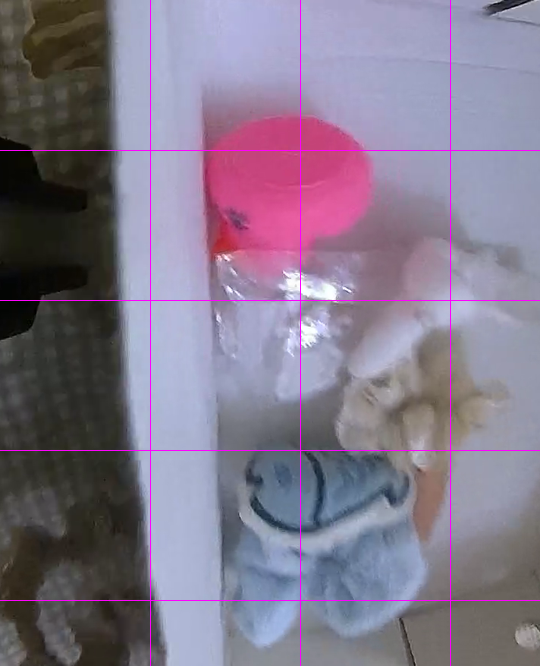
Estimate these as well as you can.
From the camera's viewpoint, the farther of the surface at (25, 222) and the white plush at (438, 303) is the white plush at (438, 303).
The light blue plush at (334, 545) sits 6.0 inches from the camera.
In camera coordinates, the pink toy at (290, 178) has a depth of 4.3 inches.
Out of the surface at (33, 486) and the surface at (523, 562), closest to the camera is the surface at (33, 486).
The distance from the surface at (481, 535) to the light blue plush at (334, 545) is 4.9 inches.
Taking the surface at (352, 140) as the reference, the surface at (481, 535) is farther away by 4.3 inches.
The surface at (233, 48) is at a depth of 4.8 inches.
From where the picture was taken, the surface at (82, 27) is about 3.9 inches away.
